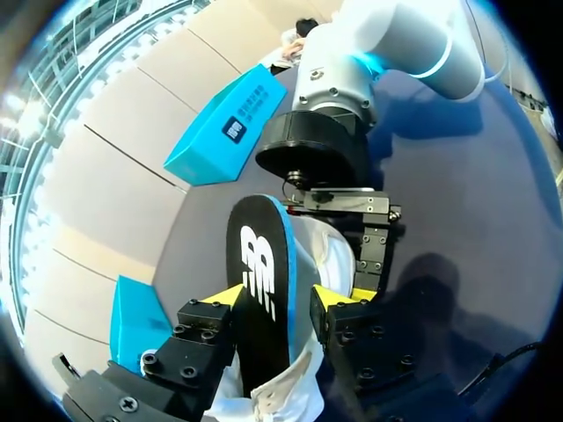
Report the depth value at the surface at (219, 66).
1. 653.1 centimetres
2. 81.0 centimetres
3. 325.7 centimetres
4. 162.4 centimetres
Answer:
4
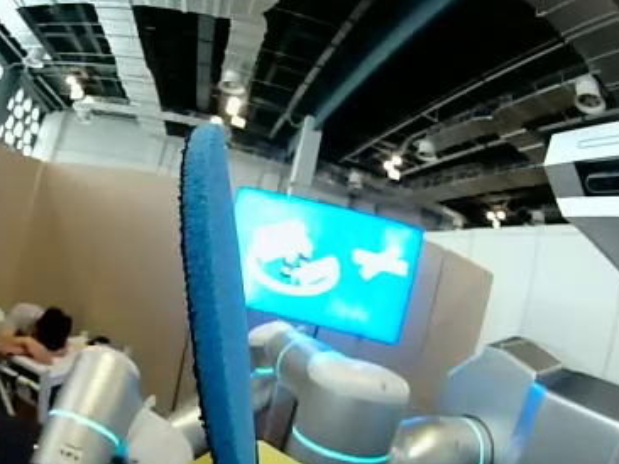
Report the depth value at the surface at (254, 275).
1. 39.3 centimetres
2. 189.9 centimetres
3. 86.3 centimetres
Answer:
2
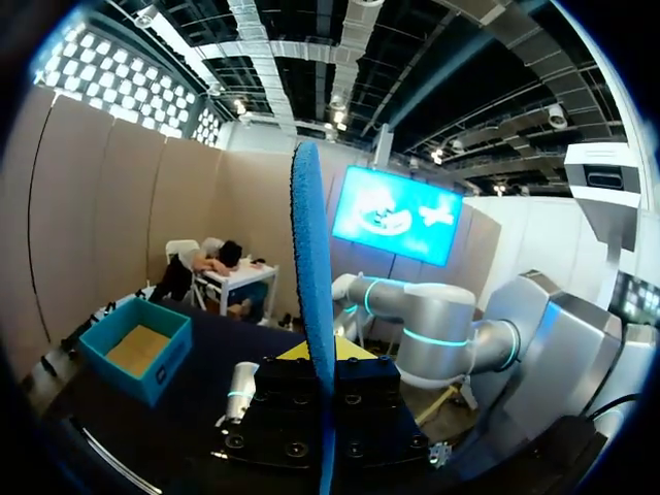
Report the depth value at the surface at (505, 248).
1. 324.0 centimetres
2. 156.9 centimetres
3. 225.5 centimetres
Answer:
3
